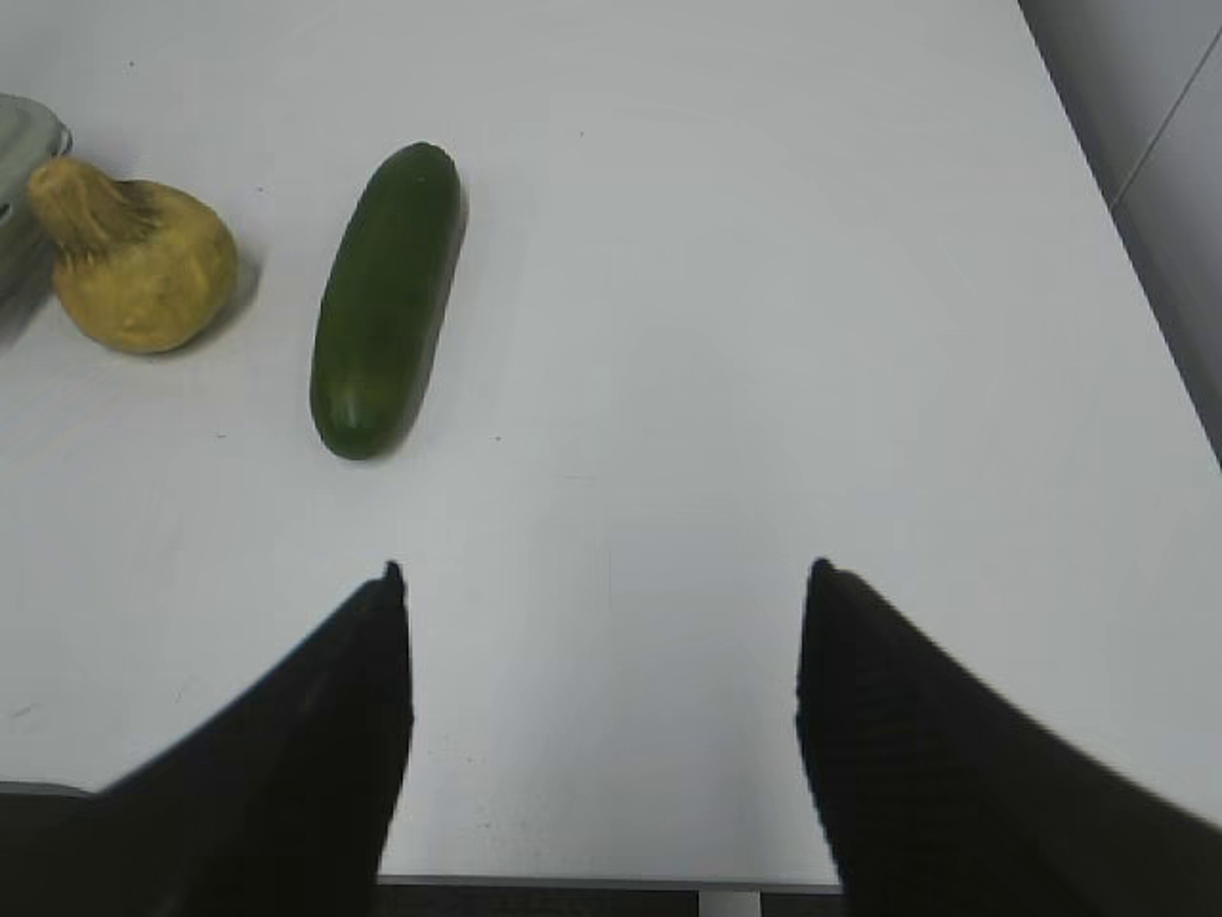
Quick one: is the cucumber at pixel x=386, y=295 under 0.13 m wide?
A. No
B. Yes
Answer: B. Yes
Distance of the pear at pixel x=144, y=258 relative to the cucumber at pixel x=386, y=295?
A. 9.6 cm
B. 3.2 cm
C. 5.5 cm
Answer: A. 9.6 cm
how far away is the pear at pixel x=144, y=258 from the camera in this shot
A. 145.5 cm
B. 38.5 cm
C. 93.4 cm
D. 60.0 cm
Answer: B. 38.5 cm
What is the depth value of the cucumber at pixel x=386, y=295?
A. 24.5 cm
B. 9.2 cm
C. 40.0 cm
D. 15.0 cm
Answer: C. 40.0 cm
